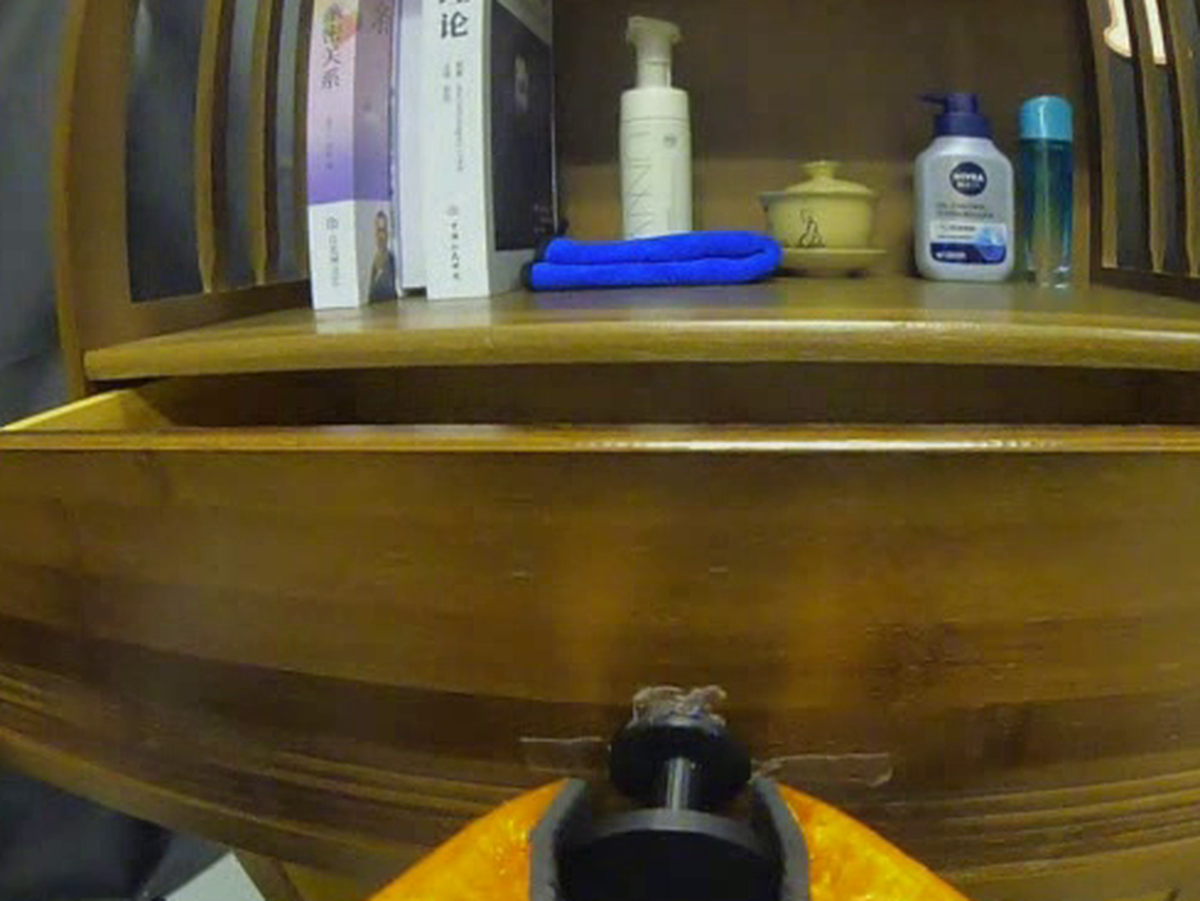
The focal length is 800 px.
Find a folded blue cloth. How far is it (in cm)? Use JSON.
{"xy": [653, 261], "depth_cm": 41.2}
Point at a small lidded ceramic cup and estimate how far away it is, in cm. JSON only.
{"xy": [823, 217], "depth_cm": 45.5}
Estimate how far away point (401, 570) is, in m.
0.158
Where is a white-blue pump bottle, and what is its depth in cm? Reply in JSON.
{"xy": [965, 195], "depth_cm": 44.2}
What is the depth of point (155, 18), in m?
0.622
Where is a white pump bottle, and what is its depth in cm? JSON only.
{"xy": [653, 133], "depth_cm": 44.1}
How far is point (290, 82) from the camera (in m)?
0.381
